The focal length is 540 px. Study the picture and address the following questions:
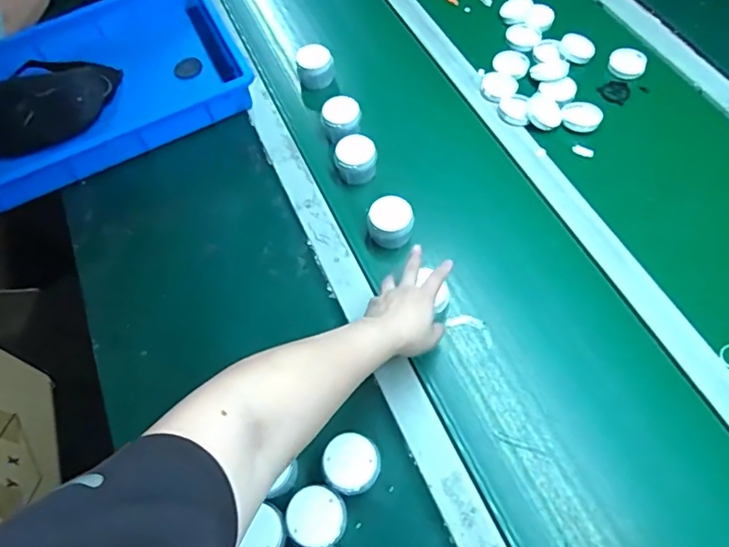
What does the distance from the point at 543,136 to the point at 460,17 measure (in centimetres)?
34.2

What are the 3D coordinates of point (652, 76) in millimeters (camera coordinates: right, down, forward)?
(500, -342, 930)

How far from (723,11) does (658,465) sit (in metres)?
0.899

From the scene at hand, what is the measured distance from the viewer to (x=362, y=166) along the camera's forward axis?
33.02 inches

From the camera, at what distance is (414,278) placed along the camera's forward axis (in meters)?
0.697

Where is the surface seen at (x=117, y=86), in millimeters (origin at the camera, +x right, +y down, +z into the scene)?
(-468, -354, 1014)

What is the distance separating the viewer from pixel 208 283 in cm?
82.2

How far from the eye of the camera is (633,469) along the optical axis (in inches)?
24.36

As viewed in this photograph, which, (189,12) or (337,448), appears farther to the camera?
(189,12)

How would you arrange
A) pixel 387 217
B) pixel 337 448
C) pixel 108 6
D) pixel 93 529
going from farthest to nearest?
pixel 108 6, pixel 387 217, pixel 337 448, pixel 93 529

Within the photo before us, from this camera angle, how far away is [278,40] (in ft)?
3.473

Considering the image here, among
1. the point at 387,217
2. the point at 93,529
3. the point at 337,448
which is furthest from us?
the point at 387,217

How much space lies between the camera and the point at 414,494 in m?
0.635

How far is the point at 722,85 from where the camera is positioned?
912mm

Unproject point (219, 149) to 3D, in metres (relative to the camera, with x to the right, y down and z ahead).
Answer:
(-0.250, -0.214, 0.926)

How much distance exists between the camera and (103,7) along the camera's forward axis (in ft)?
3.454

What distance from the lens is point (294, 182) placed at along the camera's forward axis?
88.0 centimetres

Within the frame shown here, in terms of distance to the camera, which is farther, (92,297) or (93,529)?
(92,297)

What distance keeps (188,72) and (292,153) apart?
0.993 ft

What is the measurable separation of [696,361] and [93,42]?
46.23 inches

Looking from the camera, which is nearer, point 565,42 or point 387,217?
point 387,217

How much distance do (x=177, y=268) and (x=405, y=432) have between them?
1.428ft
